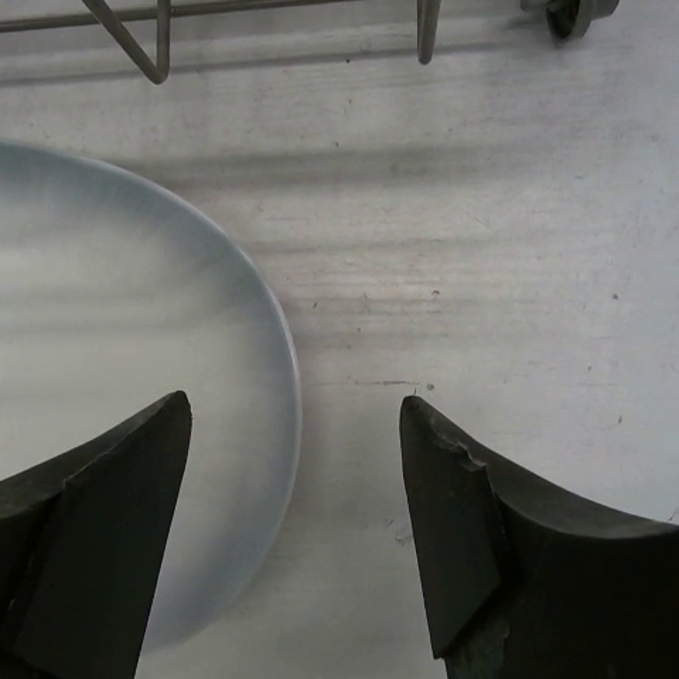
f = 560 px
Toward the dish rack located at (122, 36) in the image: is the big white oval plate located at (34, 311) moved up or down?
up

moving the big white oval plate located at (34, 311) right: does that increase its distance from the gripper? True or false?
false

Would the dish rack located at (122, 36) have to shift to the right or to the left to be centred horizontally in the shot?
right

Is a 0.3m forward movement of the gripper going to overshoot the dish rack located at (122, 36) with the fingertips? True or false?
true

